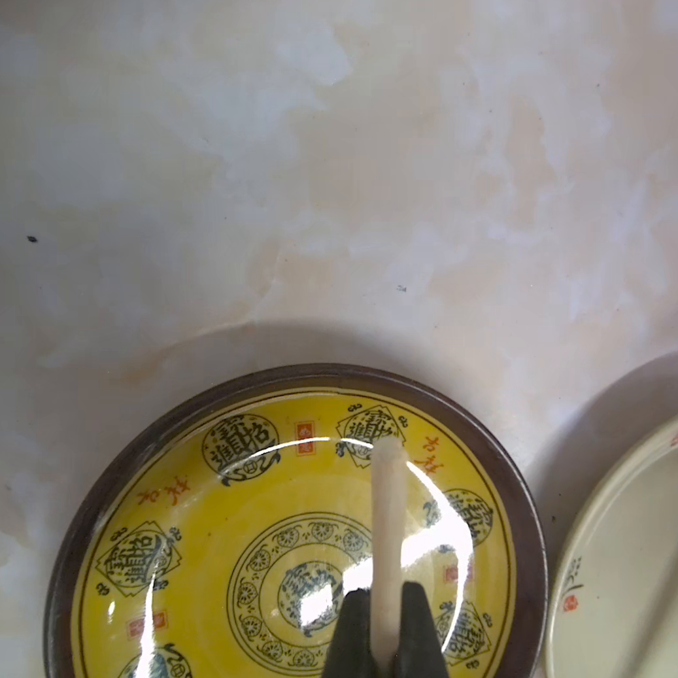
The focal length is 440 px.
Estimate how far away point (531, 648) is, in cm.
15.0
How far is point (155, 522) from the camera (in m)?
0.130
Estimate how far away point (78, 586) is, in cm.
12.1
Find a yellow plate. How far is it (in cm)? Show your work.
Location: (216, 551)
Edges: (49, 597), (541, 540)
Span in pixels = sqrt((541 - 49)^2 + (597 - 540)^2) = 495 px
Physical span: about 14.6 cm
Distance from the camera = focal length * physical span / span in pixels = 440 * 14.6 / 495 = 13.0 cm
